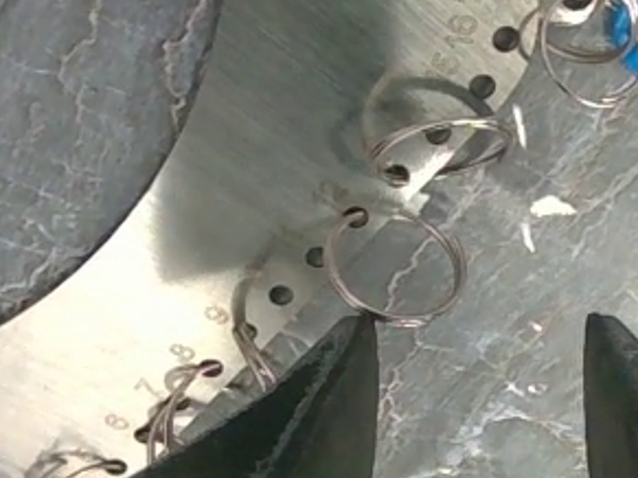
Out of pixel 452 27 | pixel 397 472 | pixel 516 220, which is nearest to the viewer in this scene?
pixel 452 27

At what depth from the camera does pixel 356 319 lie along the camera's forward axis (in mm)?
155

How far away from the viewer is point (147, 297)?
6.62 inches

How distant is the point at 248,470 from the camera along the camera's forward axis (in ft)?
0.295

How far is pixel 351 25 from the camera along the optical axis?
0.460 feet

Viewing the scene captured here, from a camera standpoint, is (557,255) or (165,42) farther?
(557,255)

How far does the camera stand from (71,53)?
144 millimetres

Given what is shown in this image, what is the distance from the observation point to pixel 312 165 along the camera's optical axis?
0.506 feet

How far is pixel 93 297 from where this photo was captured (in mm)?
168

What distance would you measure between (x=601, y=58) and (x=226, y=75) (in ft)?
0.183

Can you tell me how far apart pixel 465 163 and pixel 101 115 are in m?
0.057

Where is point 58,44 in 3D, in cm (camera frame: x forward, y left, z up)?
(14.3, 3.6, 2.8)

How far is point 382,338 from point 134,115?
6.0 centimetres

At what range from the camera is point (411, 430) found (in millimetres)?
189

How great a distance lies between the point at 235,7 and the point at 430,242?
52 millimetres

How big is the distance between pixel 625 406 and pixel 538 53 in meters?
0.065

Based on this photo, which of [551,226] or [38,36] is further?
[551,226]

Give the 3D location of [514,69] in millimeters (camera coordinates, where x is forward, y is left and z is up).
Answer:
(144, -30, 26)

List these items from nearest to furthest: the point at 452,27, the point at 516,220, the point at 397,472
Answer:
1. the point at 452,27
2. the point at 516,220
3. the point at 397,472

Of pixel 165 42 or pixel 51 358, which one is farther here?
pixel 51 358

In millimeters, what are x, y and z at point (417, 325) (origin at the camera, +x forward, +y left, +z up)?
(174, -18, -16)

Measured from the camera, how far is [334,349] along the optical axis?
0.129 metres

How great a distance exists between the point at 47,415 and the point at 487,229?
0.087 meters
